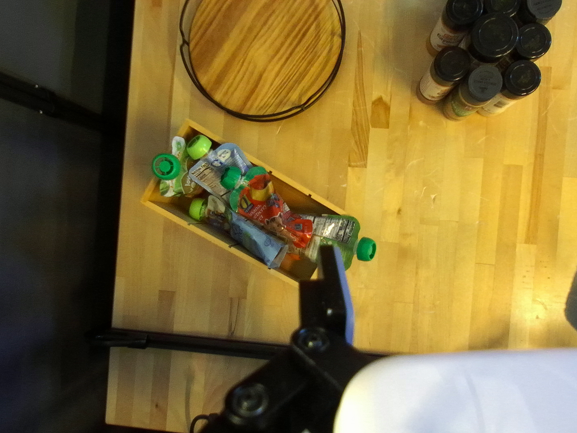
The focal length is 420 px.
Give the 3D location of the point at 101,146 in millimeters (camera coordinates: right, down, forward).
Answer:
(-391, -146, 880)

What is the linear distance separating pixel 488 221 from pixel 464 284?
0.10 meters

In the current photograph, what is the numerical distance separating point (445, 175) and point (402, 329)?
9.48 inches

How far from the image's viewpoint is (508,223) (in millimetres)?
623

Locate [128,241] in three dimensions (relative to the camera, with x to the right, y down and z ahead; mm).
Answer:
(-257, 40, 676)

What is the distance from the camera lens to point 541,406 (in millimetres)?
69

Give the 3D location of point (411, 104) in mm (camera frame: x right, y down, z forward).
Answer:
(185, -169, 637)

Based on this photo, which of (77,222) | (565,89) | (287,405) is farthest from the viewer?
(77,222)

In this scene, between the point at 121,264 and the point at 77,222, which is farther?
the point at 77,222

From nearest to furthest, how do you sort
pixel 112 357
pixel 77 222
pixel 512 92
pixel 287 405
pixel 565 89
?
1. pixel 287 405
2. pixel 512 92
3. pixel 565 89
4. pixel 112 357
5. pixel 77 222

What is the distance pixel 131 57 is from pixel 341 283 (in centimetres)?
67.4

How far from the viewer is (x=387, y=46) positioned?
0.64m

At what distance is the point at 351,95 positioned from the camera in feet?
2.12

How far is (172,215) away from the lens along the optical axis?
0.56 m

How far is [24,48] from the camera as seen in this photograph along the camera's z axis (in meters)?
0.68

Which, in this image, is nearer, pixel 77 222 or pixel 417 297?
pixel 417 297

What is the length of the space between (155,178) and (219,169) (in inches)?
3.31

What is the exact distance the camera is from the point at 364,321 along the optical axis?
0.64m

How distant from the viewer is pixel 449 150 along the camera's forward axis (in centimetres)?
63.2

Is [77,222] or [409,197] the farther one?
[77,222]

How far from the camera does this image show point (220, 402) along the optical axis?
66.3 cm

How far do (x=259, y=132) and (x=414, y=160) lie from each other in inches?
9.44

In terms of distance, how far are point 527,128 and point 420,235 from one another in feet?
0.72
